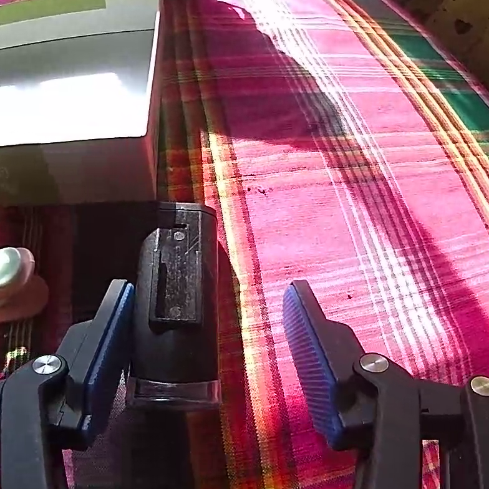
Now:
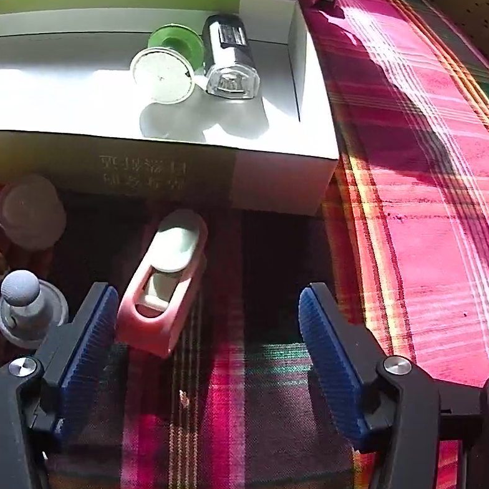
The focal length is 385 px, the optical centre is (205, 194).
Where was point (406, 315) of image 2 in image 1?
[263, 303]
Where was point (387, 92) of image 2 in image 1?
[270, 59]
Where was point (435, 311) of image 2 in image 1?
hidden
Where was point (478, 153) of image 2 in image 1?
[381, 108]
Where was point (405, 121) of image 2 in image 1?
[287, 86]
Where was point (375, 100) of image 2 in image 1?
[254, 70]
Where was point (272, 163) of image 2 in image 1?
[79, 152]
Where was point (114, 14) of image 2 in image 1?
out of view
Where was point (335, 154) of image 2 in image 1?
[141, 132]
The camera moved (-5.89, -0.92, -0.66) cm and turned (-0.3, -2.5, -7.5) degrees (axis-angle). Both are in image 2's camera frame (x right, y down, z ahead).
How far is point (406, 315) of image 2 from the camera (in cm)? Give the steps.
Same point in image 1: (263, 303)
Lens distortion: too large to triangulate
Depth ≈ 13.1 cm
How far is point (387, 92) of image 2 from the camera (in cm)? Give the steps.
Same point in image 1: (270, 59)
Lens distortion: too large to triangulate
Depth ≈ 22.2 cm
